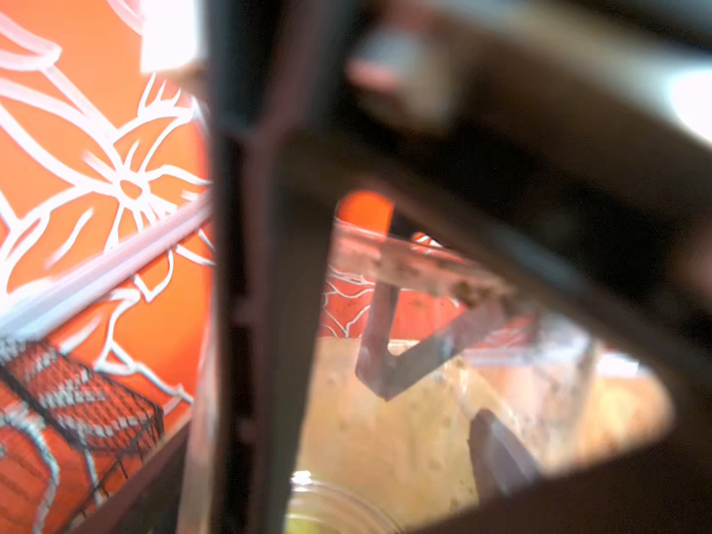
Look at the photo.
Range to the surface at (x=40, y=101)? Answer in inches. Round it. Around 11 in.
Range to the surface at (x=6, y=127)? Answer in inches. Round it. Around 10 in.
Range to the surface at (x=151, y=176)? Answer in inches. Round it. Around 16 in.
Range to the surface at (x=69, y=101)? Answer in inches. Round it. Around 12 in.
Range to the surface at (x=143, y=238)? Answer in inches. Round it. Around 15 in.
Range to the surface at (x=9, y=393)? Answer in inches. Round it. Around 9 in.
